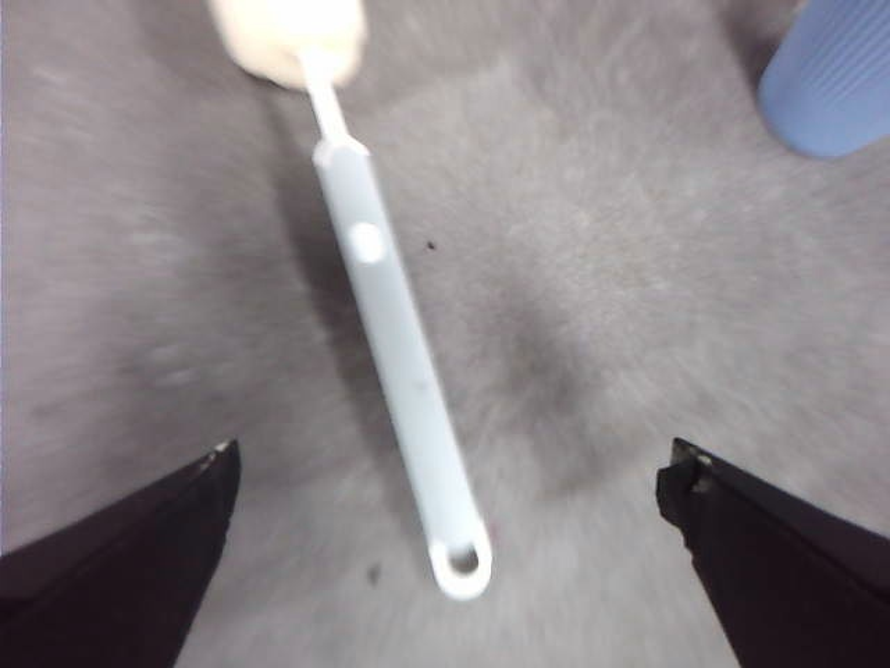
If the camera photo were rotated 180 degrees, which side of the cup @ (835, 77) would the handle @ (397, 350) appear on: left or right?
right
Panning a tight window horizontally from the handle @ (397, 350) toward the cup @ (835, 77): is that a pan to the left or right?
right
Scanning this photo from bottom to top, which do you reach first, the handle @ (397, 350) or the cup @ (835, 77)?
the handle
